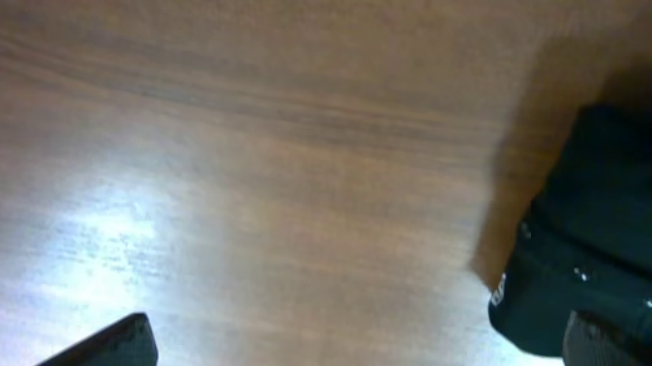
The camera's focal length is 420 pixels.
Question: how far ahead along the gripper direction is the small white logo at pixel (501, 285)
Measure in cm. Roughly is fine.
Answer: 16 centimeters

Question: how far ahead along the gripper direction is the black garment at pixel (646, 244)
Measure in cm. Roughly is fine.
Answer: 12 centimeters

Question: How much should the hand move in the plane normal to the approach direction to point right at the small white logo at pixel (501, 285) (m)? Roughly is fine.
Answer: right: 0.10 meters; down: 0.12 meters

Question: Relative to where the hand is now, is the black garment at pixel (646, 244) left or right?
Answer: right

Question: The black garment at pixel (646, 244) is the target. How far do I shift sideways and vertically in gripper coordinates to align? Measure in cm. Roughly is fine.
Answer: right: 16 centimeters; down: 6 centimeters

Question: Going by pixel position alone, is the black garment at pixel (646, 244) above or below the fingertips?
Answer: above

